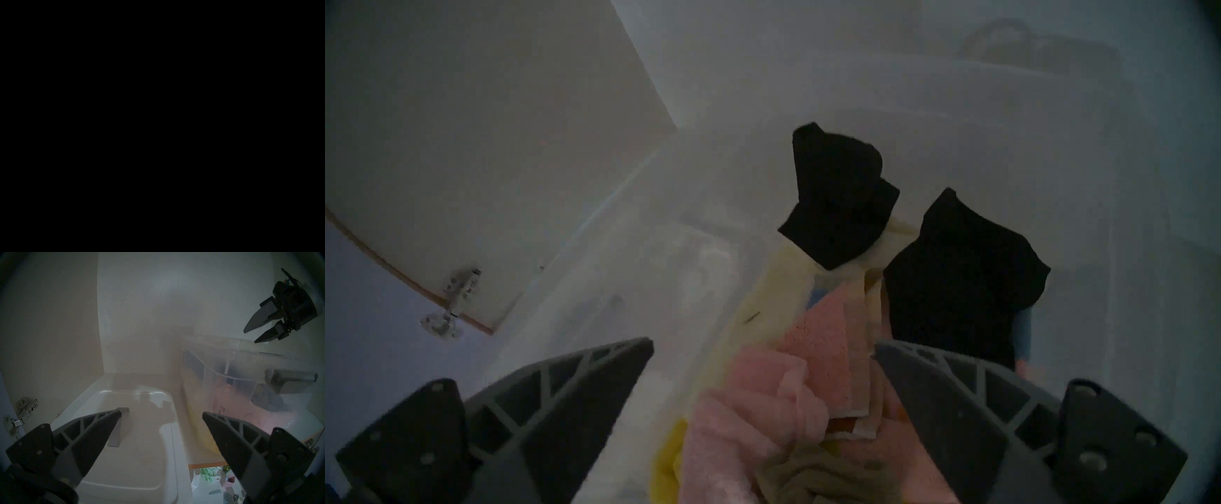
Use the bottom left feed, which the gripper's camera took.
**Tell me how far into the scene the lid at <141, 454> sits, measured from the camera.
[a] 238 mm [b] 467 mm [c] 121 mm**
[a] 238 mm

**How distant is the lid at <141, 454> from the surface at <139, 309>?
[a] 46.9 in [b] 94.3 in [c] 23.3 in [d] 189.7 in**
[c] 23.3 in

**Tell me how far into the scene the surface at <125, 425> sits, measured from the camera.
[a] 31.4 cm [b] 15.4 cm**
[a] 31.4 cm

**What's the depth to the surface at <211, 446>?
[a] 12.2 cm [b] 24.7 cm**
[b] 24.7 cm

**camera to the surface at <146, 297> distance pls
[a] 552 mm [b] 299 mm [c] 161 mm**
[a] 552 mm

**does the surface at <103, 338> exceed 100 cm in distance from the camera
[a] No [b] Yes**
[a] No

